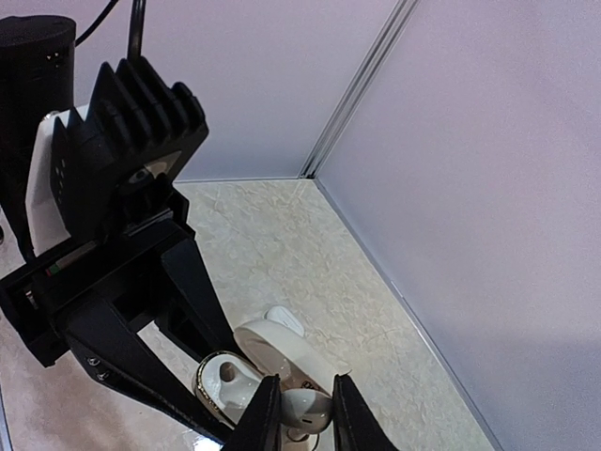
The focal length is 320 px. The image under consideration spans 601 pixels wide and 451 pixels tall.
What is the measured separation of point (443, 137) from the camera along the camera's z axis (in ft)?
1.861

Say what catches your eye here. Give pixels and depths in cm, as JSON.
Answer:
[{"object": "open case", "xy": [226, 379], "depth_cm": 10.4}]

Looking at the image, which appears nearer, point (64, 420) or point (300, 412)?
point (300, 412)

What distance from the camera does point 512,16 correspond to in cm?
40.7

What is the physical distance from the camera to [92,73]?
1.267 feet

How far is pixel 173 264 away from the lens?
0.125m

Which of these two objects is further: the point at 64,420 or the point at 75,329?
the point at 64,420

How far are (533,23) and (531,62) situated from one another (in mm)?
76

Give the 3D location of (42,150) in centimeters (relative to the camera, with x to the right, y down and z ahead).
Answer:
(-7.2, -2.0, 6.7)

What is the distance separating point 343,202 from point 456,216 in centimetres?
30.5

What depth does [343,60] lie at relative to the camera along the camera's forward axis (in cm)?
63.7

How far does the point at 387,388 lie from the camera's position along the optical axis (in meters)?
0.481

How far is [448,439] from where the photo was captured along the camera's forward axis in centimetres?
44.3

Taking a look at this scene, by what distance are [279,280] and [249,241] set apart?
0.092m

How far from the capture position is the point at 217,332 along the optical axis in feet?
0.396

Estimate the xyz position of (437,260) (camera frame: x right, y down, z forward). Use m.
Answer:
(0.274, 0.074, 0.608)

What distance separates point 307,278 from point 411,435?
339 mm
